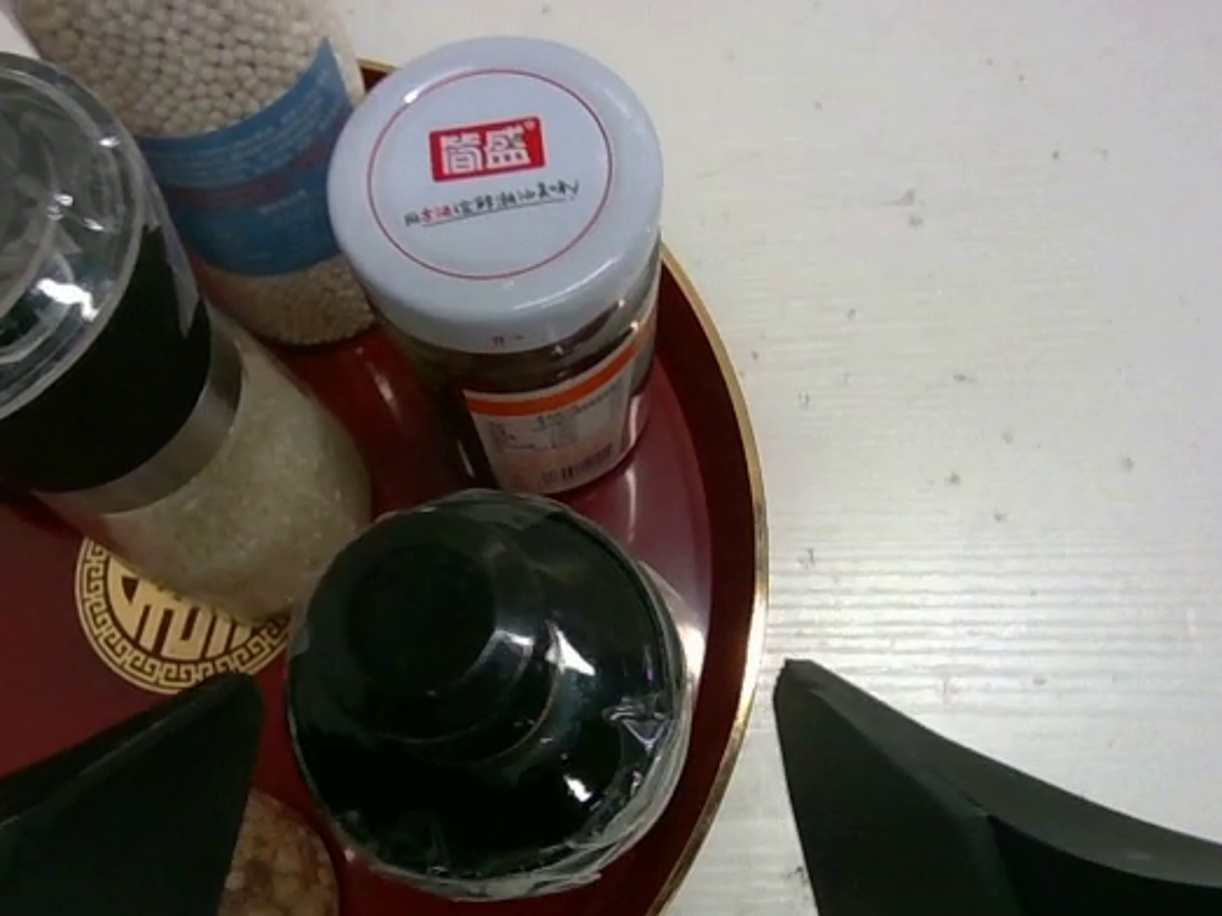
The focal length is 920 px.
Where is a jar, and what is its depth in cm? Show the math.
Position in the image: (498, 164)
Opposite edges: (347, 256), (657, 271)
Apparent size = sqrt((657 - 347)**2 + (271 - 256)**2) = 310 px
Physical size ~ 5.7 cm
Distance from the camera = focal length * physical size / apparent size = 920 * 5.7 / 310 = 16.9 cm
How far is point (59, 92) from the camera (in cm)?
13.1
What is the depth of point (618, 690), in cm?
11.9
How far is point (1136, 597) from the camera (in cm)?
23.2
